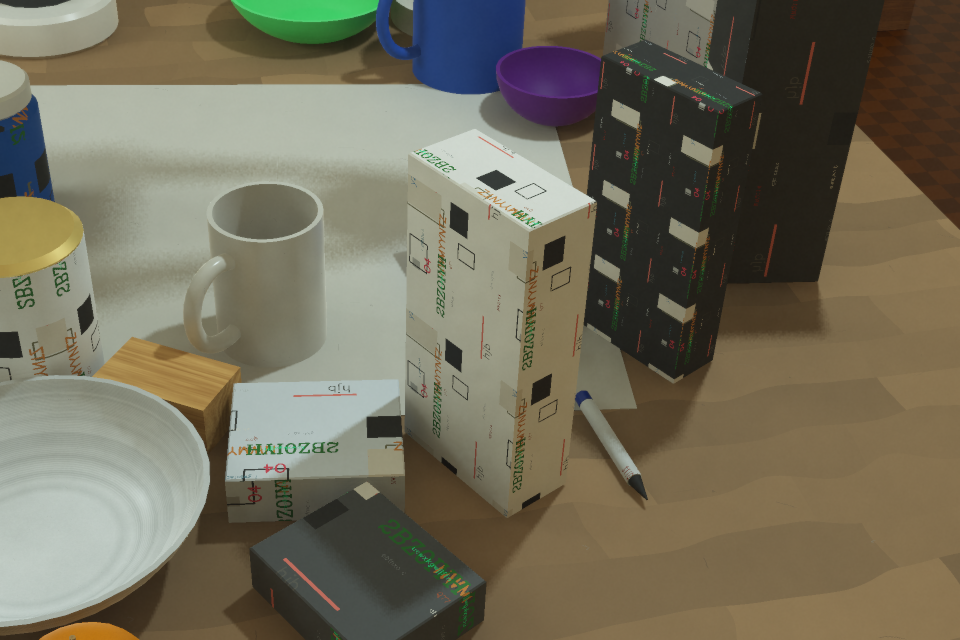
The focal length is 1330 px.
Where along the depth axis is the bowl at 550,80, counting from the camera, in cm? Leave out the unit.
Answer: 107.4
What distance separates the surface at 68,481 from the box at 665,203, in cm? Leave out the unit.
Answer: 35.2
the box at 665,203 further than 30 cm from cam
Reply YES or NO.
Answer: YES
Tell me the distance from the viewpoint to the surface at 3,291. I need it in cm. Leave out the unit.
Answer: 66.9
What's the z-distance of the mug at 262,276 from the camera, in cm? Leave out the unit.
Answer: 74.4
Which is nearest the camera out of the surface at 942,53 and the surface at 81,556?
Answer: surface at 81,556
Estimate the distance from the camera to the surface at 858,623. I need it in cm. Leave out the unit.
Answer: 64.5
